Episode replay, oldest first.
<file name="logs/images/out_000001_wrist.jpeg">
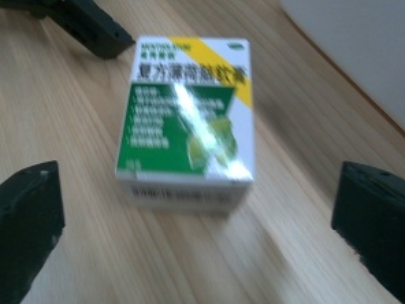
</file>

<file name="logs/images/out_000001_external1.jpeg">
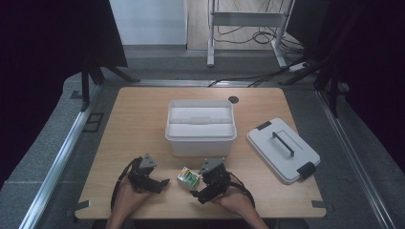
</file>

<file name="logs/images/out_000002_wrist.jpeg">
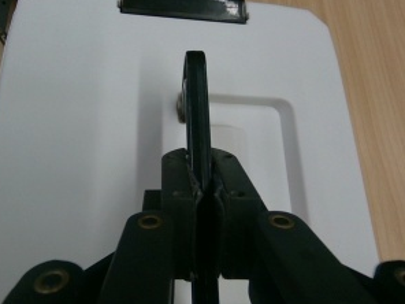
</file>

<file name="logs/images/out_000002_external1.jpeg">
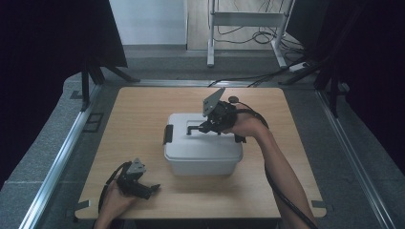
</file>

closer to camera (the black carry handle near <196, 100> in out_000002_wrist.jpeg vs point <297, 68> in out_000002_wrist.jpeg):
black carry handle near <196, 100> in out_000002_wrist.jpeg
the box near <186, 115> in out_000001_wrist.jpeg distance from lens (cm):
12.6
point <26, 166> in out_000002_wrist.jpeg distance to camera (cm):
12.4
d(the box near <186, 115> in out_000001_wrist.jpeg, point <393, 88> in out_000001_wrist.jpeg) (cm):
10.6
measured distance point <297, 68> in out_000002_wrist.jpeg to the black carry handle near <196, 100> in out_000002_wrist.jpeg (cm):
11.8
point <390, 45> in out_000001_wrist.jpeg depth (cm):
14.9
